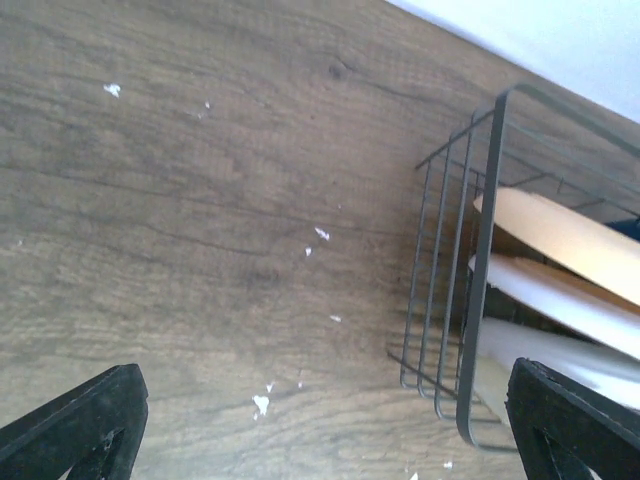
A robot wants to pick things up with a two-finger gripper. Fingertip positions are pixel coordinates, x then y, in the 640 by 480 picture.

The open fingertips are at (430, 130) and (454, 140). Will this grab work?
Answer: No

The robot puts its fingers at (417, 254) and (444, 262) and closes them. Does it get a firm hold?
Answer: Yes

